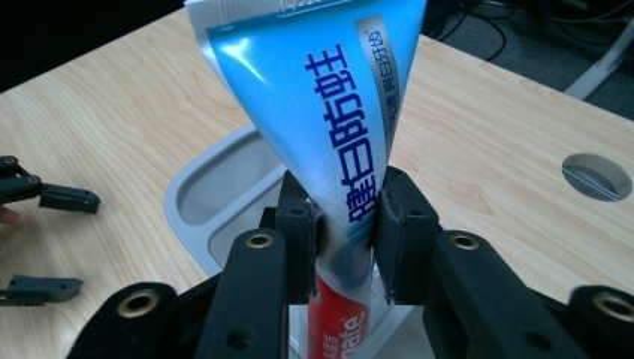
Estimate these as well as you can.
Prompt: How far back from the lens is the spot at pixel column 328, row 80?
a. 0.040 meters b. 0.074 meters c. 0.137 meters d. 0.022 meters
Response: b. 0.074 meters

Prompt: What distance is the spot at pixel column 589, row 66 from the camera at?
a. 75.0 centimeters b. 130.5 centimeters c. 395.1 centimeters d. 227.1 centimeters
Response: b. 130.5 centimeters

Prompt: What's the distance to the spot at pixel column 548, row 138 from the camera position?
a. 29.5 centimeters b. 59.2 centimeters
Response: a. 29.5 centimeters

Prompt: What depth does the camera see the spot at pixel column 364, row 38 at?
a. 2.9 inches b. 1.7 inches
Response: a. 2.9 inches

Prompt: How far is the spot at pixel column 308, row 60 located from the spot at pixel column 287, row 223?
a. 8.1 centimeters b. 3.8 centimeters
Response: b. 3.8 centimeters

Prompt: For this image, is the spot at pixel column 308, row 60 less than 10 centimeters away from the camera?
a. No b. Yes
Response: b. Yes

